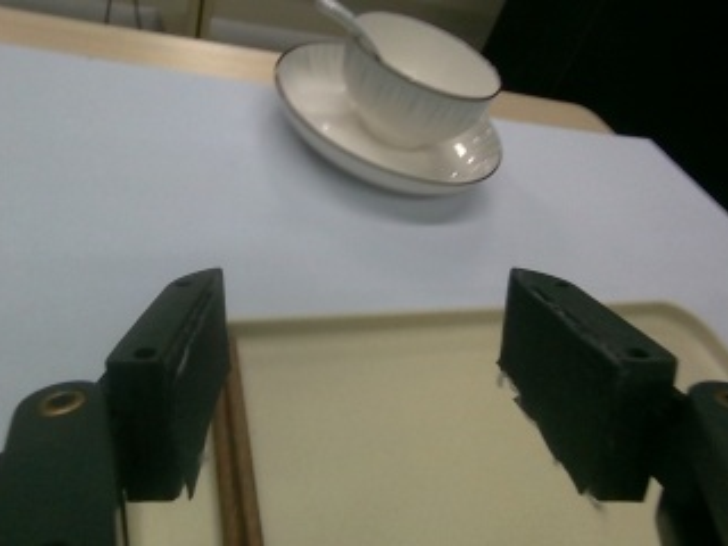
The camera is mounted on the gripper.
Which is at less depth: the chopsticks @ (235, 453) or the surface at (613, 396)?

The surface at (613, 396)

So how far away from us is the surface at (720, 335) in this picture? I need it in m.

0.387 meters

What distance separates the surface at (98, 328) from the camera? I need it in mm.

208 millimeters

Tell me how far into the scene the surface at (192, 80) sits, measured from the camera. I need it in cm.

35.7 centimeters

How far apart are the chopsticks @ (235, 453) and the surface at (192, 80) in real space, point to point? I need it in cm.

28.3 centimeters

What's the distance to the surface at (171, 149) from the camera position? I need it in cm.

30.1 centimeters

